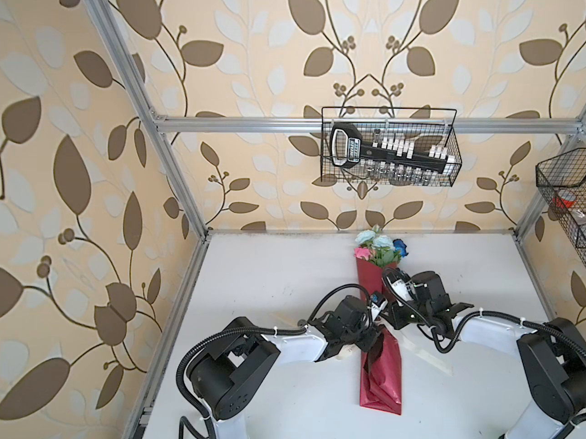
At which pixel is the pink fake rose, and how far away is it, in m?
(362, 253), 1.092 m
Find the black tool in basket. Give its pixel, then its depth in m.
(348, 150), 0.879 m
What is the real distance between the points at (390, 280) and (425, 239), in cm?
42.8
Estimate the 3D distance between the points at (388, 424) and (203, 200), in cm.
93.2
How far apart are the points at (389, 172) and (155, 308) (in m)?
0.779
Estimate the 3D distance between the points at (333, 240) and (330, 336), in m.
0.551
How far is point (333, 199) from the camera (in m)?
1.152
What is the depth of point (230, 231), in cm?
125.8
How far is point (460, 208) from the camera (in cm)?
118.4
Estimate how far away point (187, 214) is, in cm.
118.3
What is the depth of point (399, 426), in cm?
82.8
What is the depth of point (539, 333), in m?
0.516
